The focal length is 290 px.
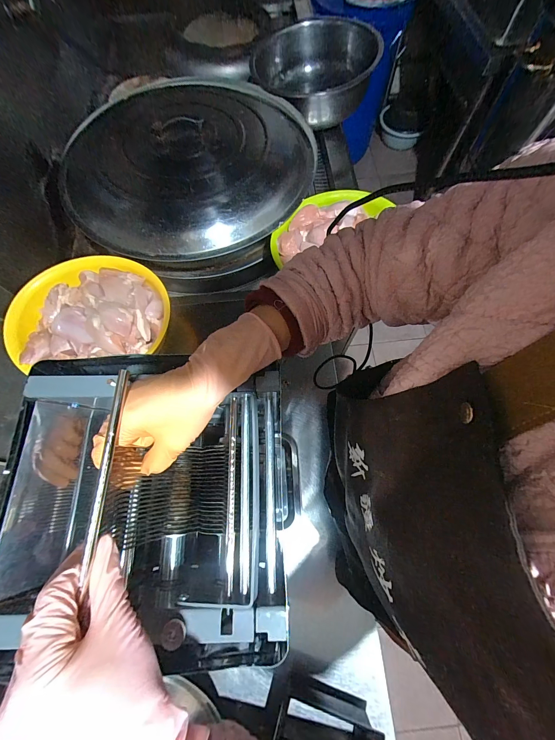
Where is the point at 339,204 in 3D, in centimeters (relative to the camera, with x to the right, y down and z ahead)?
(14.6, -39.2, 68.6)

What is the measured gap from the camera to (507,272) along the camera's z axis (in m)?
0.15

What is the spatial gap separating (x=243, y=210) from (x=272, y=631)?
0.69m

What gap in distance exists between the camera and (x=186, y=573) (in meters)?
0.32

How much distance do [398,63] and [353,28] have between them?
1231mm

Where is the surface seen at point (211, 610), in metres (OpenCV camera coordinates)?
(-0.059, 0.214, 0.258)

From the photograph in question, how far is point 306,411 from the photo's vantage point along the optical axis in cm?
61.6

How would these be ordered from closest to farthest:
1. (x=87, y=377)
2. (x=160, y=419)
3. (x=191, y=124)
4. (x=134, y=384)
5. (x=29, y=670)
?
(x=29, y=670) < (x=160, y=419) < (x=134, y=384) < (x=87, y=377) < (x=191, y=124)

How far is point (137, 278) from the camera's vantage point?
2.059 feet

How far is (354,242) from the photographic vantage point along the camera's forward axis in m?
0.30

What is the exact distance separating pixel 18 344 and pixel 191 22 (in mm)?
1592

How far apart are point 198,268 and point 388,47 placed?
2.04 m

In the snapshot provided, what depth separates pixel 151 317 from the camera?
0.59 m

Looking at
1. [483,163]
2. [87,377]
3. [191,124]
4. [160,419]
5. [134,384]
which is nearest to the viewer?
[160,419]

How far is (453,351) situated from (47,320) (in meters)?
0.74

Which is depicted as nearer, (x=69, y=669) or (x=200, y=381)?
(x=69, y=669)

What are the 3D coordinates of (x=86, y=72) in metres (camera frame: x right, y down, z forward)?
(-0.646, -1.006, 0.976)

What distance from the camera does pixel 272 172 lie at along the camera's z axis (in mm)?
678

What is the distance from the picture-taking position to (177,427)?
0.25m

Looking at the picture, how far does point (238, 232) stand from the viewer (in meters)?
0.63

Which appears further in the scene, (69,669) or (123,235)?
(123,235)

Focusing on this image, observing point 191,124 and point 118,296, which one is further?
point 191,124

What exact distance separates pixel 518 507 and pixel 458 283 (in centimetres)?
15.8
